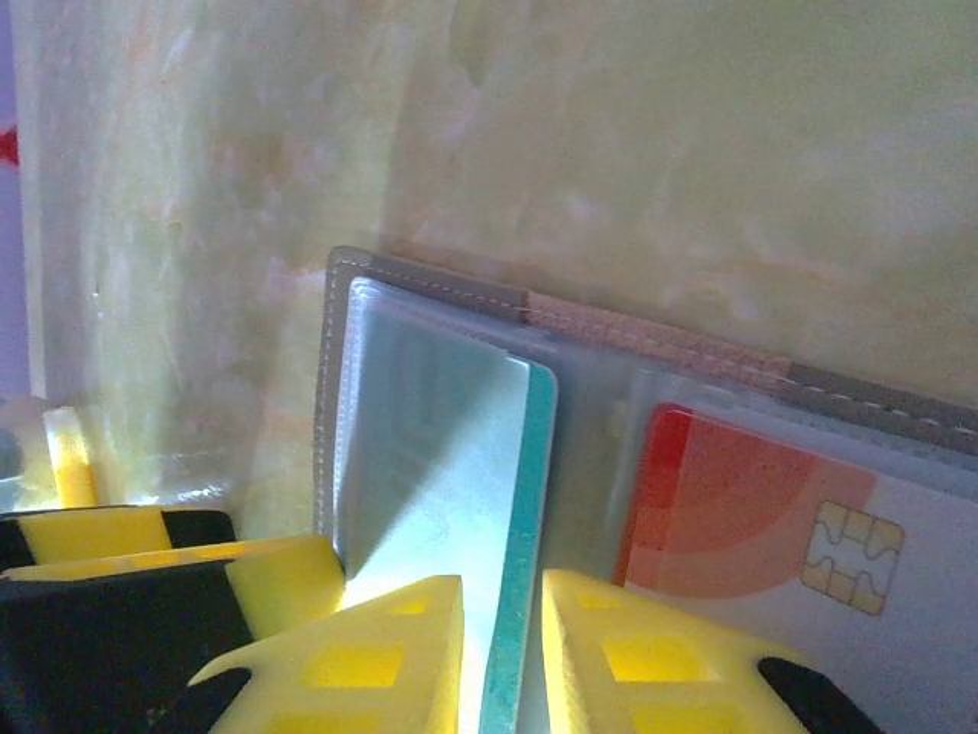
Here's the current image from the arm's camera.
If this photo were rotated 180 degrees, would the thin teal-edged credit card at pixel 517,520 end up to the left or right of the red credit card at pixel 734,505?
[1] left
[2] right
2
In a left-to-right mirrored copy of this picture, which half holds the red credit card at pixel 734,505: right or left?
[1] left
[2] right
1
